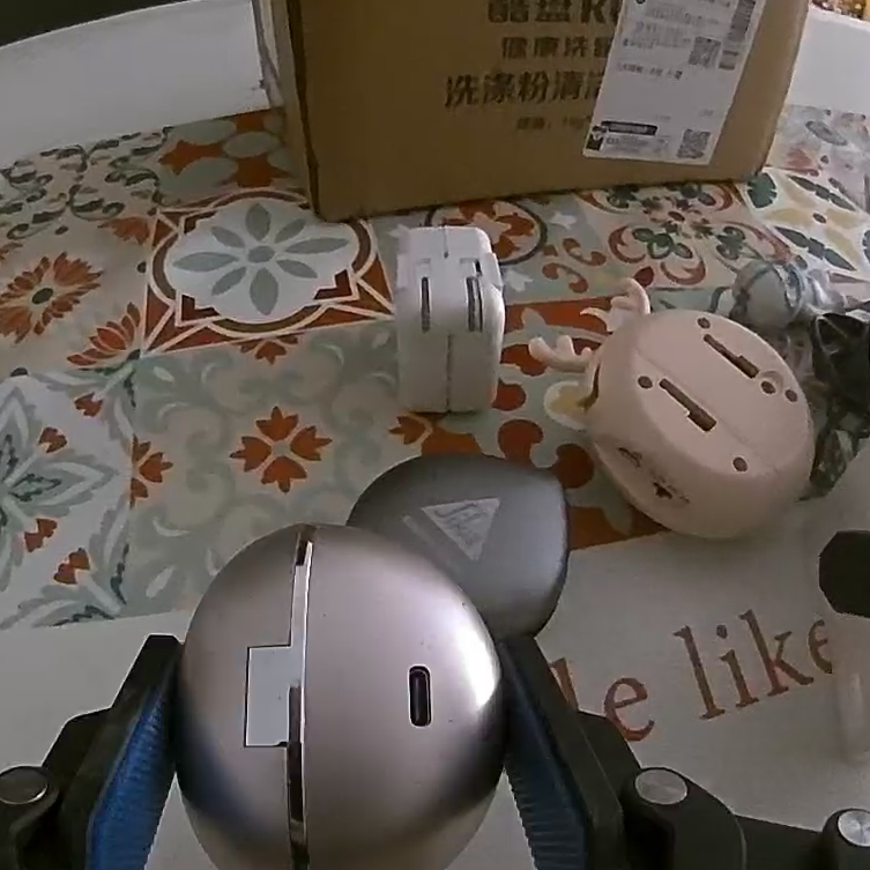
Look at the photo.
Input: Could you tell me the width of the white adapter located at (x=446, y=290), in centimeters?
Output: 3.0
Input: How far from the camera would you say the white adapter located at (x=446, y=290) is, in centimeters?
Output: 18.7
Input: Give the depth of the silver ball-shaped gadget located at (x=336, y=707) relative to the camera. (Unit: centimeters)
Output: 9.5
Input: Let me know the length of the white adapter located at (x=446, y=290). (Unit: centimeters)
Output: 5.6
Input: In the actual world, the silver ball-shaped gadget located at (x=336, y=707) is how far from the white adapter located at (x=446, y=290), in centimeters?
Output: 12.7
